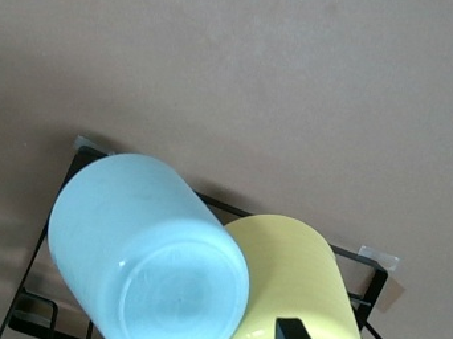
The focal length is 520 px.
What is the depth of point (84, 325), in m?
0.352
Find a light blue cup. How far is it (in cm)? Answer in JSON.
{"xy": [146, 258], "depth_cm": 18.5}
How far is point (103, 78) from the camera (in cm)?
32.4
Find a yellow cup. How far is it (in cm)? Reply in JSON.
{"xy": [296, 278], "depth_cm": 22.6}
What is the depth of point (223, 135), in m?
0.338
